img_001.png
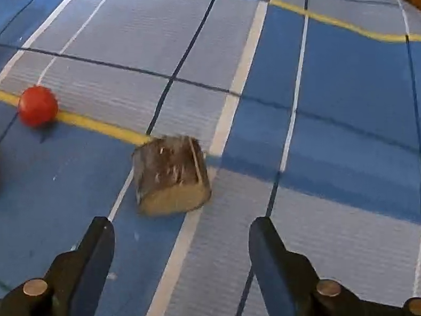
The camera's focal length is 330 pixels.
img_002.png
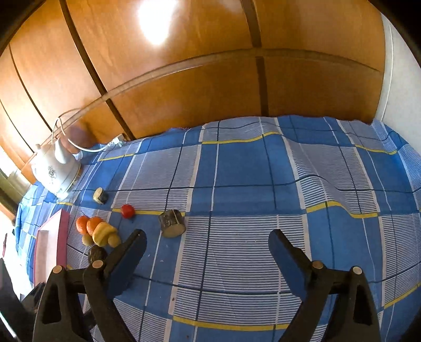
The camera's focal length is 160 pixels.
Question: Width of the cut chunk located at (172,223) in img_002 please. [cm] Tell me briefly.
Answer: Around 3.2 centimeters, I'd say.

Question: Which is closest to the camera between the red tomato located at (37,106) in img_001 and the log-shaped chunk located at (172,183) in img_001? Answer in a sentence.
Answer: The closer one is the log-shaped chunk.

